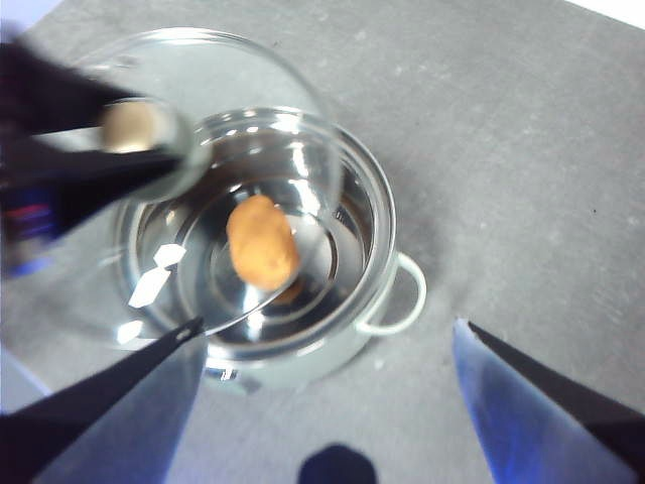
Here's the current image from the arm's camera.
**How long is the potato at (261, 243) from one end to the other? In inches, please. Roughly is fine.**
4

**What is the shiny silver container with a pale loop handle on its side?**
A metal cooking pot

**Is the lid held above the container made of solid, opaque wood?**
No, it's see-through

**From this photo, how wide is the potato at (261, 243)? In inches, please. Roughly is fine.**
2

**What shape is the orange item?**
It is a rounded, slightly lumpy oval.

